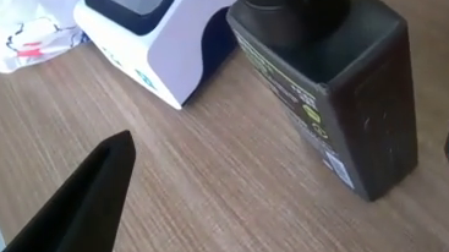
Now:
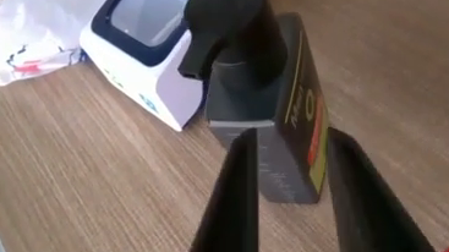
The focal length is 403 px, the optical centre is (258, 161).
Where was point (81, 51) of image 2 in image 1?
[82, 32]
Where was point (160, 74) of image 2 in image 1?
[152, 43]
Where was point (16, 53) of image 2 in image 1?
[14, 34]
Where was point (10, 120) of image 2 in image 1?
[15, 107]
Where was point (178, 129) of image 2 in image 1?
[177, 107]
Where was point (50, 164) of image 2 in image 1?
[51, 150]
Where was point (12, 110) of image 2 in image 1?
[18, 97]
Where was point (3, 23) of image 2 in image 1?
out of view
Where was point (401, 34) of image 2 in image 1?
out of view
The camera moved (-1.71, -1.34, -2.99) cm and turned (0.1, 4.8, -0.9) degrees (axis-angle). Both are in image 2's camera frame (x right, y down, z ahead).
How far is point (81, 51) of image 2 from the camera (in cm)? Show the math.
Match in image 1: (82, 32)
Lens distortion: small
With the camera's turn undone = (82, 32) rotated by (-0.1, -4.8, 0.9) degrees = (42, 24)
Shift in x = 42 - 81 = -39 px
Pixels from centre = 42 - 258 = -216 px
Depth = (focal length * move right - pixels from centre * move ahead) / shift = (403 * (-1.71) - (-216) * (-2.99)) / (-39) = (-689.13 - 645.84) / (-39) = -1334.97 / (-39) = 34.2 cm
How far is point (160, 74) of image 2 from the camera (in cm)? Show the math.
Match in image 1: (152, 43)
Lens distortion: small
With the camera's turn undone = (152, 43) rotated by (-0.1, -4.8, 0.9) degrees = (117, 39)
Shift in x = 117 - 160 = -43 px
Pixels from centre = 117 - 258 = -141 px
Depth = (focal length * move right - pixels from centre * move ahead) / shift = (403 * (-1.71) - (-141) * (-2.99)) / (-43) = (-689.13 - 421.59) / (-43) = -1110.72 / (-43) = 25.8 cm
